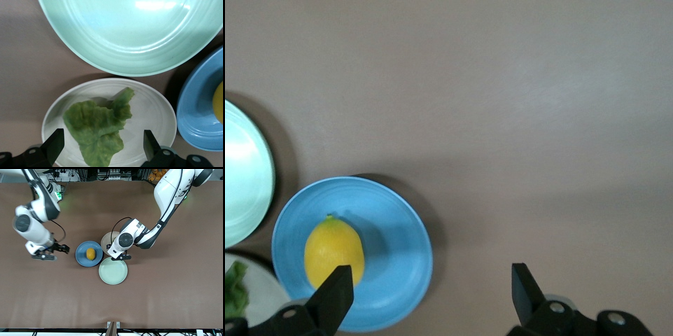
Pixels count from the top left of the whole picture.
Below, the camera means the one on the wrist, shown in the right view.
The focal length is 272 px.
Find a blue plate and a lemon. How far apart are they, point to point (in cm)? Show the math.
Blue plate: pixel (397, 245), depth ≈ 33.3 cm
Lemon: pixel (333, 251), depth ≈ 29.3 cm
Offset across the image ≈ 6.3 cm
Depth offset = 33.3 - 29.3 = 4.0 cm
Total distance = sqrt(offset across the image^2 + depth offset^2) = sqrt(6.3^2 + 4.0^2) = 7.5 cm
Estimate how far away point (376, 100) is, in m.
0.315
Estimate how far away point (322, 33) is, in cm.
30.6
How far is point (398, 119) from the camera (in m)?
0.317
